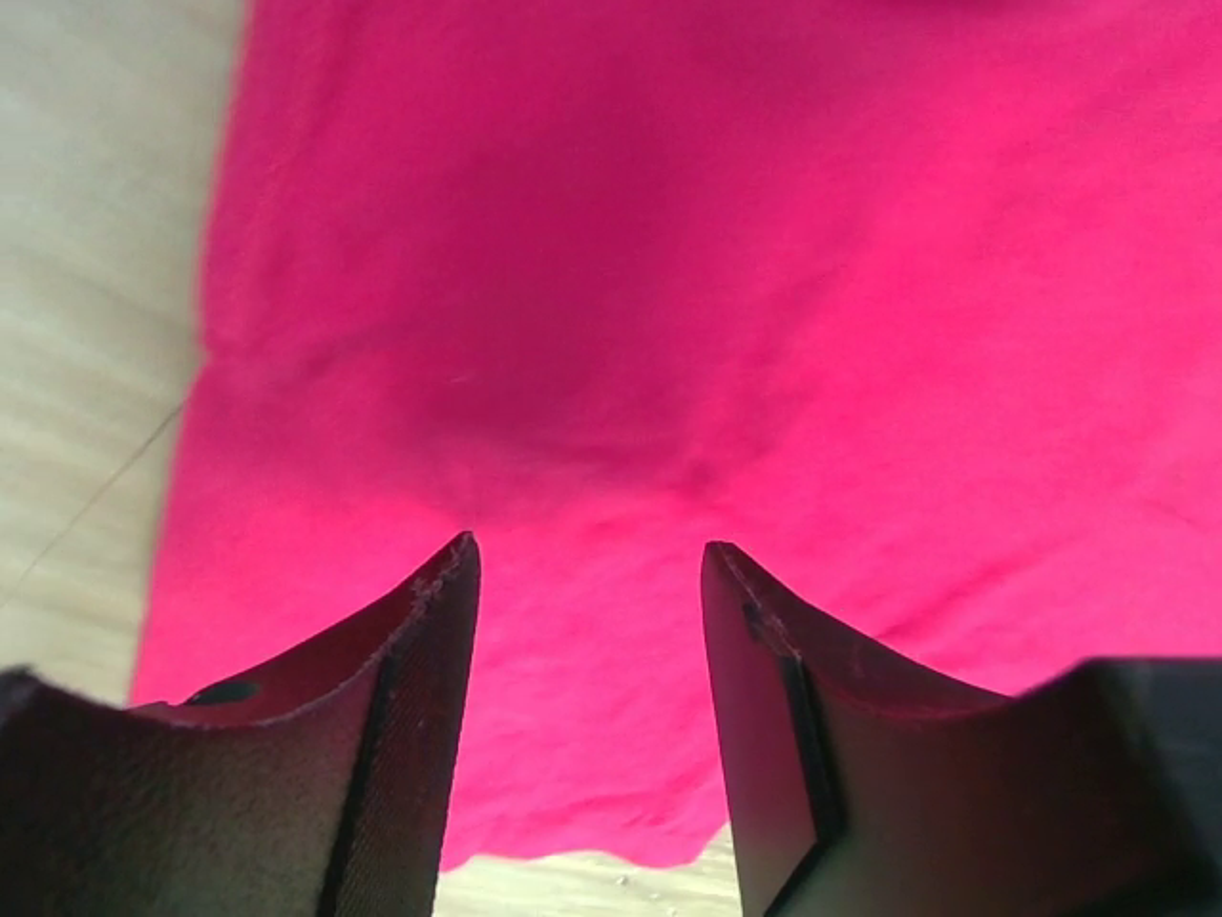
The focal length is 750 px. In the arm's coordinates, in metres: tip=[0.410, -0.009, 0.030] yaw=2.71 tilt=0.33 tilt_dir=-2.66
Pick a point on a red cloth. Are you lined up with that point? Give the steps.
Red cloth: at (837, 287)
Where the gripper would land: (583, 512)
Error right in the image ≈ 0.047 m
Error up in the image ≈ 0.049 m
Image right, in the arm's axes = (cos(yaw), sin(yaw)) = (cos(2.71), sin(2.71)) = (-0.908, 0.418)
Image up, in the arm's axes = (-sin(yaw), cos(yaw)) = (-0.418, -0.908)
Move = error right × image right + error up × image up = 0.047 × (-0.908, 0.418) + 0.049 × (-0.418, -0.908) = (-0.063, -0.025) m
Target = tip + move = (0.410, -0.009) + (-0.063, -0.025) = (0.347, -0.034) m
Distance to move = √((-0.063)² + (-0.025)²) = 0.068 m
Lined up (within 0.02 m)? 0.068 ≥ 0.02, so no
